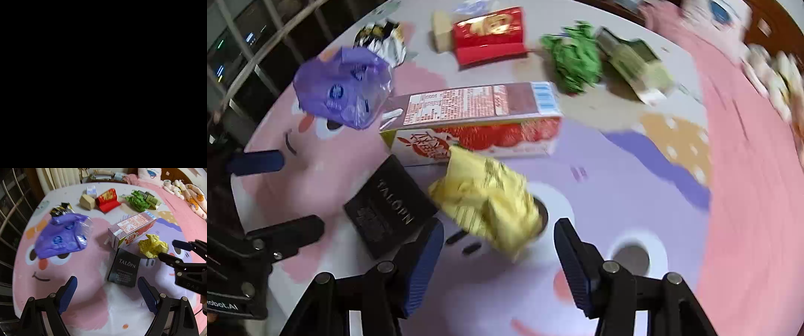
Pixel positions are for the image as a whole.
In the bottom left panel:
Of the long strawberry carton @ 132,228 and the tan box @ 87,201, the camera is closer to the long strawberry carton.
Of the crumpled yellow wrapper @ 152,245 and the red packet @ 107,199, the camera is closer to the crumpled yellow wrapper.
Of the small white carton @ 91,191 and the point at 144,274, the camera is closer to the point at 144,274.
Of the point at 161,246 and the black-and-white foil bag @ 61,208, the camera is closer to the point at 161,246.
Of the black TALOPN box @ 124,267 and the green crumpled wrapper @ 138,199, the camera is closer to the black TALOPN box.
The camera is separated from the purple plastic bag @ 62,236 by 19 centimetres.
